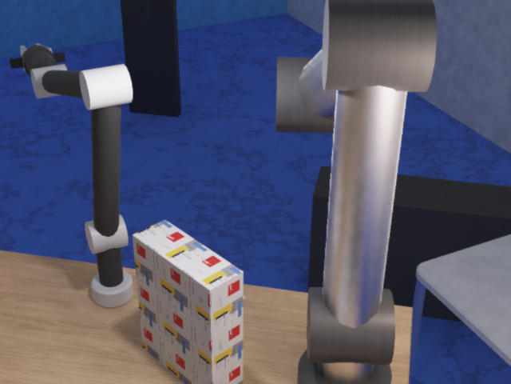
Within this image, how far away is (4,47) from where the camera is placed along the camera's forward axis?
14.467 ft

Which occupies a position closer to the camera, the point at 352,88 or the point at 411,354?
the point at 352,88

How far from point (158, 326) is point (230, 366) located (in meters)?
0.129

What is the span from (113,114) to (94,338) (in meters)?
0.398

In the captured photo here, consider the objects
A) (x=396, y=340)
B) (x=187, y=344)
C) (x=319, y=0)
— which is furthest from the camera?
(x=319, y=0)

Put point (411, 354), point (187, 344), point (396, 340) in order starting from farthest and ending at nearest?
point (411, 354) → point (396, 340) → point (187, 344)

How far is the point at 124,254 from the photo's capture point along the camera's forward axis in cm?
281.6

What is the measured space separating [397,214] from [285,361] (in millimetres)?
1229

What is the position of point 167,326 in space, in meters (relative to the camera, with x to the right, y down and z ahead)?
(-0.130, 0.199, 1.138)

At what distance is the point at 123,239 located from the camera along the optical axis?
49.51 inches

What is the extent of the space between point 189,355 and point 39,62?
0.634 meters

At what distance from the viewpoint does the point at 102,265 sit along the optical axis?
1.280 metres

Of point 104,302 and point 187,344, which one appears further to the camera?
point 104,302

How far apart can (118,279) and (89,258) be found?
1.539 m

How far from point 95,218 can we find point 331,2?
22.23 inches

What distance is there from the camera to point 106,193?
116.7 cm

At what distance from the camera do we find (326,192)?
7.854ft

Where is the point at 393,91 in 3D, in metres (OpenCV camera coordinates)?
(0.155, -0.113, 0.868)

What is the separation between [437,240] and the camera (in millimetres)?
2374

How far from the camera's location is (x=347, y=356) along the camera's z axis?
3.492 ft

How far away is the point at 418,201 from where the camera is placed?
2.355m

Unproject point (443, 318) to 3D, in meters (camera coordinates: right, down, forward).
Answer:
(0.615, 0.411, 2.521)
